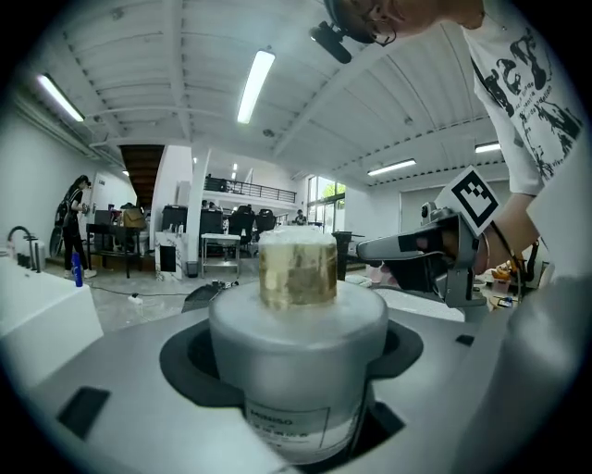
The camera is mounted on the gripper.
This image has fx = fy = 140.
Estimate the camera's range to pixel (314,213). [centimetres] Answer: 712.0 centimetres
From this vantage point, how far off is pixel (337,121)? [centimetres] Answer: 215.7 centimetres
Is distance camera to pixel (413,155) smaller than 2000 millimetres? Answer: No
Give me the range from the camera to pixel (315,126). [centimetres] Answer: 236.1 centimetres
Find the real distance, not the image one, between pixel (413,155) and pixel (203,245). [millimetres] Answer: 5338 millimetres
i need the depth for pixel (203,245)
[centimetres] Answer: 265.3 centimetres
